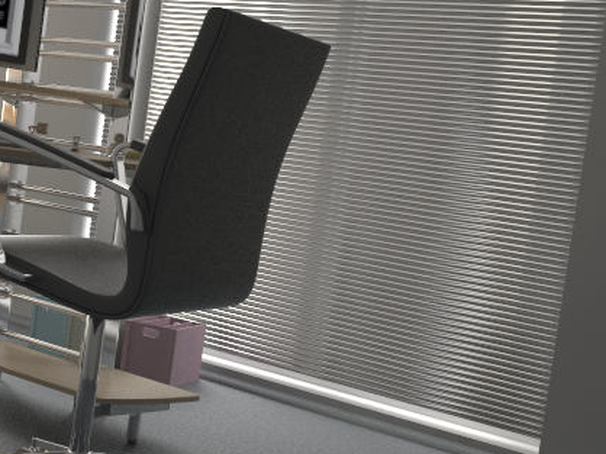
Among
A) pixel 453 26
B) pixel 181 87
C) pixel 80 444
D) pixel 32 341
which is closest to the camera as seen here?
pixel 181 87

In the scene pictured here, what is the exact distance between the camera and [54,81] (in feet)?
16.2

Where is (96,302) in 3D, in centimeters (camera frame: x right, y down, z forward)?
(-39, 14, 238)

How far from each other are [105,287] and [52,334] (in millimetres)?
2004

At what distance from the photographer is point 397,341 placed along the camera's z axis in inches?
160

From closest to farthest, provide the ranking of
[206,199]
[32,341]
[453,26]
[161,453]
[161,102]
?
[206,199] < [161,453] < [32,341] < [453,26] < [161,102]

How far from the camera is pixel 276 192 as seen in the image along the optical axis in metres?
4.37

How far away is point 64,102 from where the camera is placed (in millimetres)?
3711

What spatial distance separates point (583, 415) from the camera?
3.63m

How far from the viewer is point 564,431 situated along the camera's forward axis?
366cm

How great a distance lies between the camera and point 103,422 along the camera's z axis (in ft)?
11.6

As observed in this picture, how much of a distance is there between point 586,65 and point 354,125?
795 mm

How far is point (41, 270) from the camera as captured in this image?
244 centimetres

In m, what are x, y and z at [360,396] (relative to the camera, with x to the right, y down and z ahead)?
(0.18, 0.55, 4.23)

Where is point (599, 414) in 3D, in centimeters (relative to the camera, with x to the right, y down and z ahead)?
(80, 51, 360)

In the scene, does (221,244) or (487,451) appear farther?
(487,451)

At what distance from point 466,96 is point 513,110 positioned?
0.17 metres

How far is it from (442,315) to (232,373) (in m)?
0.80

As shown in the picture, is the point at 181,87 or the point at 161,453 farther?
the point at 161,453

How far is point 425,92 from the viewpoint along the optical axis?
4039 millimetres

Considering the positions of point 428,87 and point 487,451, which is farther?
point 428,87

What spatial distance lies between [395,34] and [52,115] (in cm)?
152

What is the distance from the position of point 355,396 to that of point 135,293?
1974 millimetres
